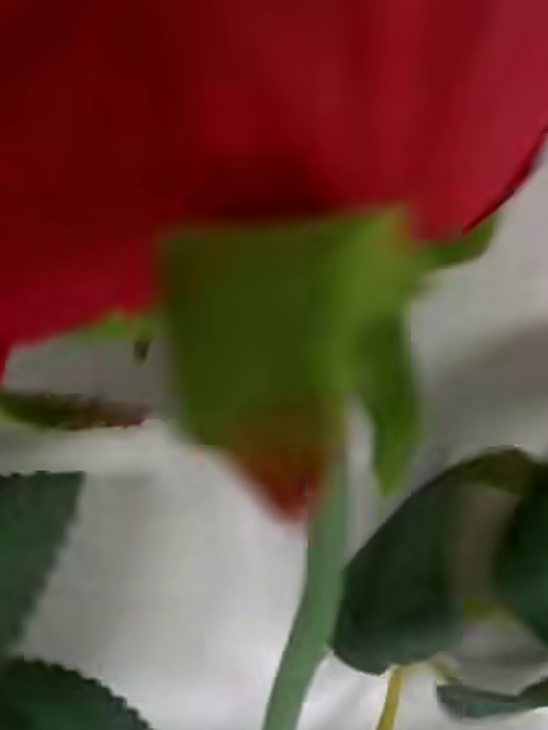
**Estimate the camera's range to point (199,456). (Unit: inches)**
About 3.7 inches.

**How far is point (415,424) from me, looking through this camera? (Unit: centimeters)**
About 9.3 centimeters.

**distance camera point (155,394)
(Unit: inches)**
About 3.6 inches.

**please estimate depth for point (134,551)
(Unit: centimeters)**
About 9.5 centimeters.

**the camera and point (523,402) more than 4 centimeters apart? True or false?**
True.

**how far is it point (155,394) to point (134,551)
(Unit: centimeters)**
About 2.5 centimeters.

